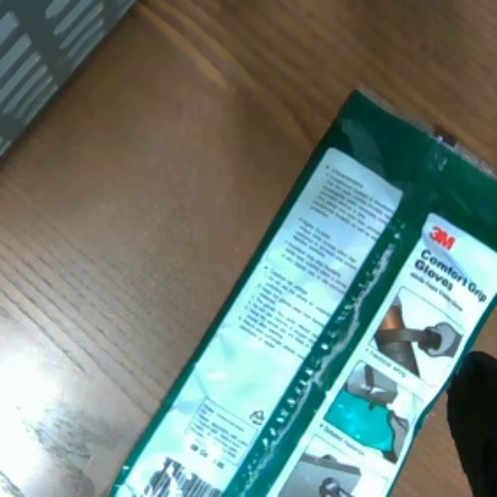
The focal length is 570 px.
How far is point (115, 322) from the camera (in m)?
0.329
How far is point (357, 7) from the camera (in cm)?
35.5
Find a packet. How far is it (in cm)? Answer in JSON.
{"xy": [381, 267], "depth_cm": 32.7}
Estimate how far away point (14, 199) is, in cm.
33.3
